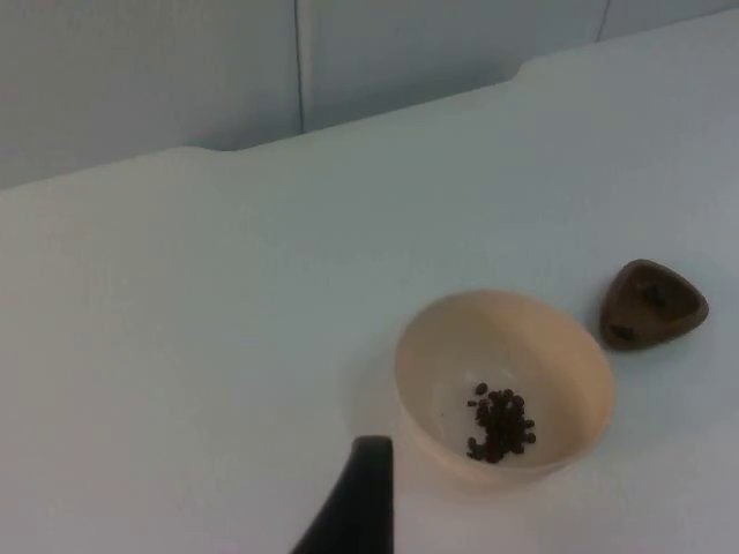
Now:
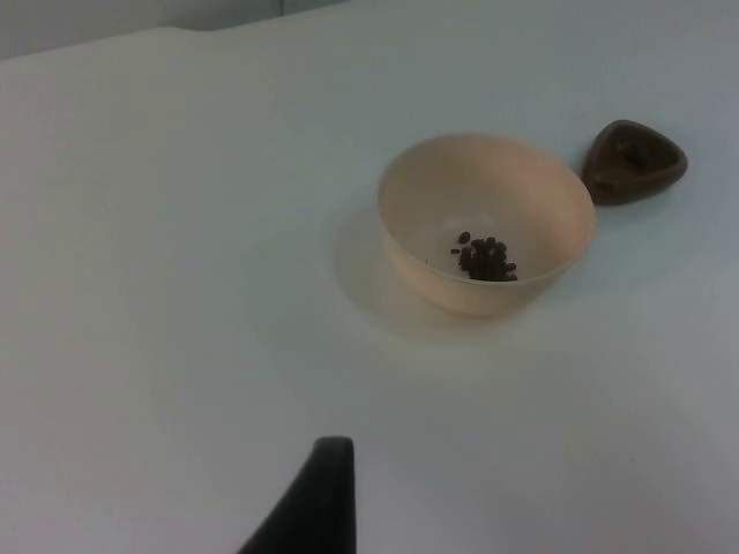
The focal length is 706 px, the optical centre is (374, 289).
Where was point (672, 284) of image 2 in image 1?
[694, 445]
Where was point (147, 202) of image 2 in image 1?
[163, 347]
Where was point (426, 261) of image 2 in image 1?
[442, 416]
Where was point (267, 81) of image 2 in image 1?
[285, 208]
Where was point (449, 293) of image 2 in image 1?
[466, 472]
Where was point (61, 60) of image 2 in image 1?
[83, 186]
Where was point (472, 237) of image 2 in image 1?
[489, 388]
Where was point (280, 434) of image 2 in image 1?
out of view
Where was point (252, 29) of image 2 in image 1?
[271, 150]
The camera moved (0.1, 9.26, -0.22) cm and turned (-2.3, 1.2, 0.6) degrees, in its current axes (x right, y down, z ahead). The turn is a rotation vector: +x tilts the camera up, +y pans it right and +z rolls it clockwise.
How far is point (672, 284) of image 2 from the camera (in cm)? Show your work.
In image 1: (694, 445)
Lens distortion: small
Corrected for the turn = (694, 445) rotated by (2.3, -1.2, -0.6) degrees = (675, 411)
Shift in y = 411 − 284 = 127 px
Pixels from centre = 411 − 289 = 122 px
Depth = (focal length × move down − pixels from centre × move ahead) ÷ shift = (706 × 9.26 − 122 × (-0.22)) ÷ 127 = (6537.56 − (-26.84)) ÷ 127 = 6564.4 ÷ 127 = 51.7 cm
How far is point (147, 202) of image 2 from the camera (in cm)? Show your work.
In image 1: (163, 347)
Lens distortion: small
Corrected for the turn = (163, 347) rotated by (2.3, -1.2, -0.6) degrees = (148, 321)
Shift in y = 321 − 202 = 119 px
Pixels from centre = 321 − 289 = 32 px
Depth = (focal length × move down − pixels from centre × move ahead) ÷ shift = (706 × 9.26 − 32 × (-0.22)) ÷ 119 = (6537.56 − (-7.04)) ÷ 119 = 6544.6 ÷ 119 = 55.0 cm
